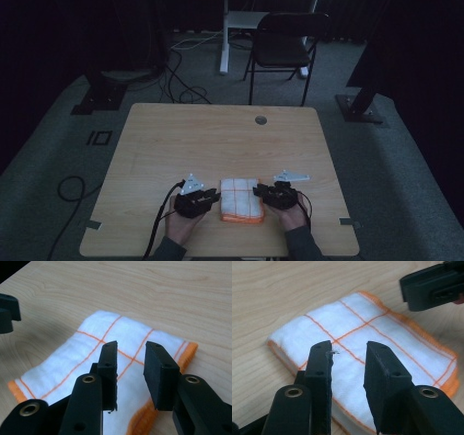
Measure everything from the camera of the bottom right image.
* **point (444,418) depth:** 6.1 cm
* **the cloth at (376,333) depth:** 21.7 cm
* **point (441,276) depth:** 18.4 cm
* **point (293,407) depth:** 6.4 cm
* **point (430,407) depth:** 6.6 cm
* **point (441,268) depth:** 19.1 cm
